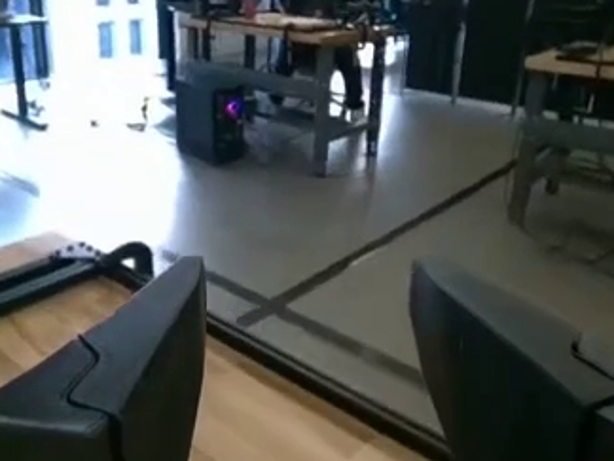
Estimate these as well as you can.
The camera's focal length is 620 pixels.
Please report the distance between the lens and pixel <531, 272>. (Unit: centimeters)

274.2 cm

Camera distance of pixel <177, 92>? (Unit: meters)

3.822 m

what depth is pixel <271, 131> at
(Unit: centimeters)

419.7 cm

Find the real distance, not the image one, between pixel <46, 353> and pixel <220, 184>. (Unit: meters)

2.833 m

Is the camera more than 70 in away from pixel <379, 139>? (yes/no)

yes

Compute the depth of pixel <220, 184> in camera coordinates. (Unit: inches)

137.3 in

